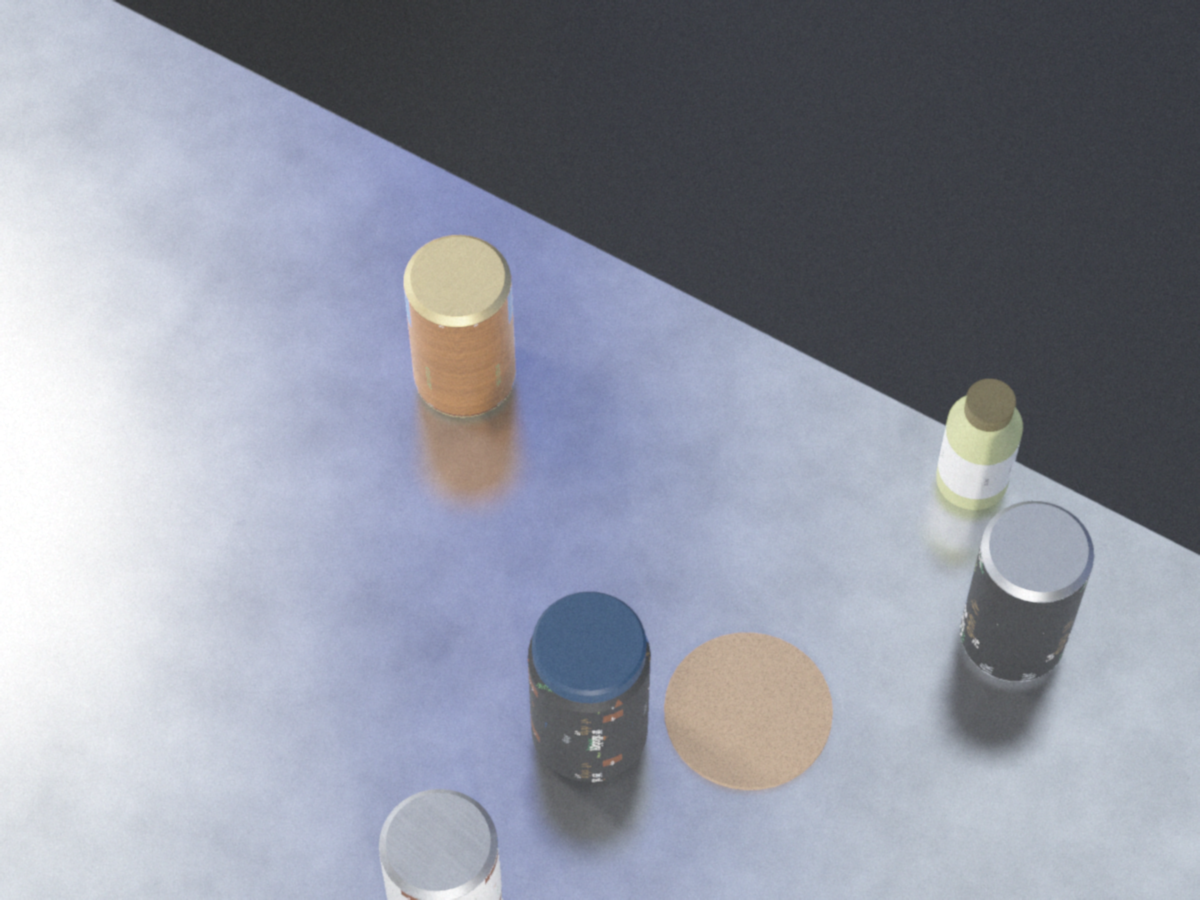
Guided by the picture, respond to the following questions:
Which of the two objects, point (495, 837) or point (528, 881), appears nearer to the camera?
point (495, 837)

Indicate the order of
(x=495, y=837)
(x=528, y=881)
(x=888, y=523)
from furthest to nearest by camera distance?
(x=888, y=523) > (x=528, y=881) > (x=495, y=837)

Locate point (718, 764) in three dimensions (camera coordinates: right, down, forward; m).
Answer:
(0.072, 0.190, 1.788)

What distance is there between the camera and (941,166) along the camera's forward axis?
2949 millimetres

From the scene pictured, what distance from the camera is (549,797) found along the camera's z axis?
1782 millimetres

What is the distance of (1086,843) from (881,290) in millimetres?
1179

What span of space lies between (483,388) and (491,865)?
1.181 ft

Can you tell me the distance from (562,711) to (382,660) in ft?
0.56

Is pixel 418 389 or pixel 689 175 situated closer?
pixel 418 389

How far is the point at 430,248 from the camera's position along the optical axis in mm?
1824

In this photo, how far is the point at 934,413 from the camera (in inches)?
110.83

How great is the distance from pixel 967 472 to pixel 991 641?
11.6cm

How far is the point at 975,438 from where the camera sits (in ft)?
5.93

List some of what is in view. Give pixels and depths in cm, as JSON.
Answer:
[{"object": "jar", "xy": [589, 686], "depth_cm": 167.5}, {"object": "can", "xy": [461, 325], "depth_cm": 180.2}]

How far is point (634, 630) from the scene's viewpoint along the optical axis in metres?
1.69

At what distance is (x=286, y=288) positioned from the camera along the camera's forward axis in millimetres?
1953

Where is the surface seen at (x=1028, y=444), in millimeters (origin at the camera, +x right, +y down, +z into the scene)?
(405, -5, 2799)

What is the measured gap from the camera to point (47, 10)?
2.06 m
